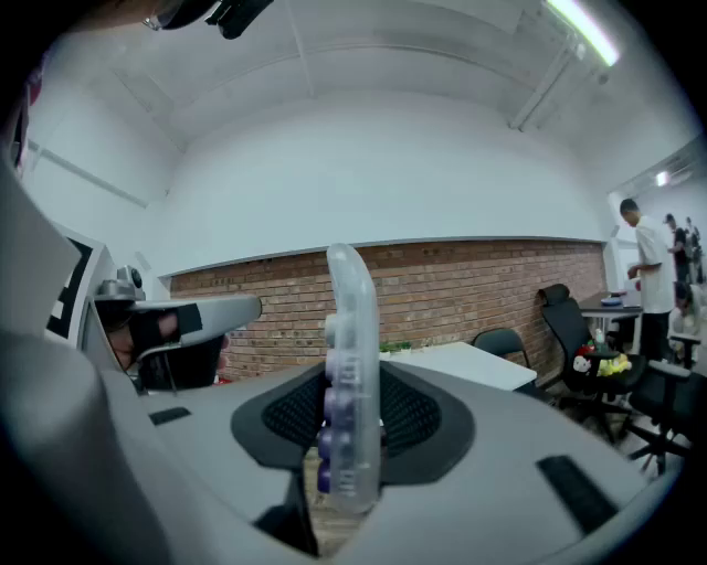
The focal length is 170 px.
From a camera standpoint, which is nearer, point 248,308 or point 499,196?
point 248,308

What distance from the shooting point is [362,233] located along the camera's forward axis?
2.978ft

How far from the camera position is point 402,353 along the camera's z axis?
0.881m

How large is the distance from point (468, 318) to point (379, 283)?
25.78 inches

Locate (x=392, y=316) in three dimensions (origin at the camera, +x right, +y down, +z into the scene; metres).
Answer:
(0.238, 0.217, 1.002)

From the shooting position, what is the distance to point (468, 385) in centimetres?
6.2

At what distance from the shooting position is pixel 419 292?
3.306 ft

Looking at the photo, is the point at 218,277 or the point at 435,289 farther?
the point at 218,277

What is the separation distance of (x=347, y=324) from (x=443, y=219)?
1.049 m

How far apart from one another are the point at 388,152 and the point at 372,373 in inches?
50.16

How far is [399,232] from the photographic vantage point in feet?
2.966

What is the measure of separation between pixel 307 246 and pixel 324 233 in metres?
0.120

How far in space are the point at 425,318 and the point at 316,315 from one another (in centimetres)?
69.0

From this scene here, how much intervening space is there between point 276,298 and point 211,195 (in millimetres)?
946

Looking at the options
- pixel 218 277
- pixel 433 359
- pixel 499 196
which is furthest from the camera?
pixel 218 277

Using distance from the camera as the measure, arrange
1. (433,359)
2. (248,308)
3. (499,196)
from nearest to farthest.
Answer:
(248,308) < (433,359) < (499,196)

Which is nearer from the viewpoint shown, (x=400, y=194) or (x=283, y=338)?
(x=400, y=194)

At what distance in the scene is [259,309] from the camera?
13.7 cm

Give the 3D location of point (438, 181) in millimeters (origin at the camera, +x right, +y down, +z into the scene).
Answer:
(545, -648, 922)

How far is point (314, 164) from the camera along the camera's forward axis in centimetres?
94.5

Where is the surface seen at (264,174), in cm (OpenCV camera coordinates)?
(-61.0, -72.5, 94.5)

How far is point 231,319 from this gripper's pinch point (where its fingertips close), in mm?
89

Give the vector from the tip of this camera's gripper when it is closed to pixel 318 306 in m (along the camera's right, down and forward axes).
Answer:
(-0.216, 0.106, 0.924)

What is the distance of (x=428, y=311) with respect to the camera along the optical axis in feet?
3.256

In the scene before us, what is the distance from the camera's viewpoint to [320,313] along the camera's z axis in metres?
1.025

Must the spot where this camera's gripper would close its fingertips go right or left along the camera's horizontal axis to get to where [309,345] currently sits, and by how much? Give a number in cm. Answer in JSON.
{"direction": "left", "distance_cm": 27.5}

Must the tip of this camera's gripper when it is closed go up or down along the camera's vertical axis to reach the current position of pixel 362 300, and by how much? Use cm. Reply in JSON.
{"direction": "up", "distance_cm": 4.1}
